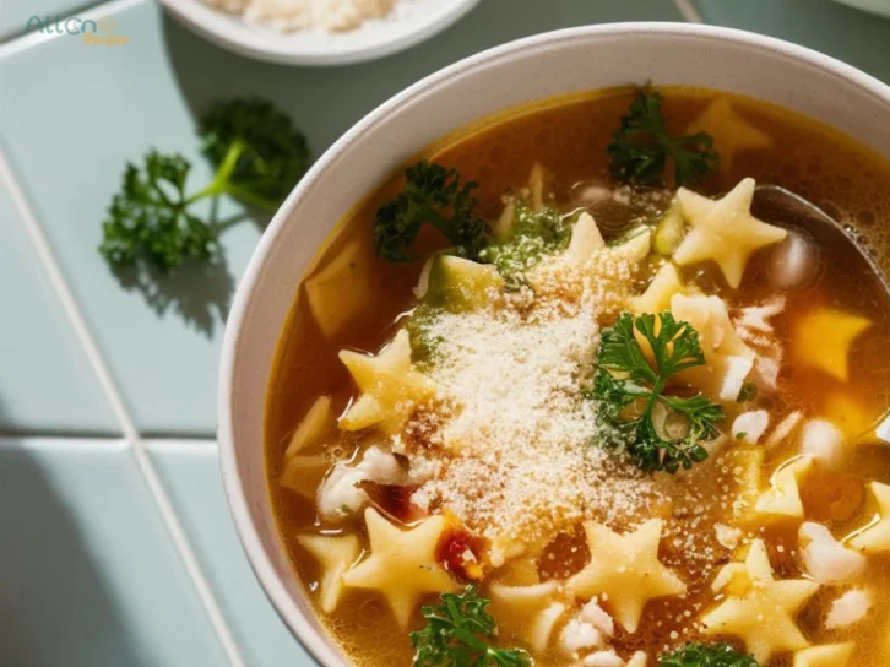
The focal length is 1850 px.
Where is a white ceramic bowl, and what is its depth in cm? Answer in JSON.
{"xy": [620, 68], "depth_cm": 38.8}
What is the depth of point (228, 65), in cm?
42.4
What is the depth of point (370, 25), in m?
0.417
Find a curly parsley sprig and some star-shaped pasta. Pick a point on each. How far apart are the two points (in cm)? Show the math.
Curly parsley sprig: at (169, 202), depth: about 40.8 cm
Star-shaped pasta: at (759, 606), depth: about 37.0 cm
Gap in the image plane: about 15.3 cm
Depth gap = 40.8 - 37.0 = 3.8 cm
Distance = sqrt(gap in the image plane^2 + depth gap^2) = sqrt(15.3^2 + 3.8^2) = 15.8 cm
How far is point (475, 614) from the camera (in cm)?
36.5
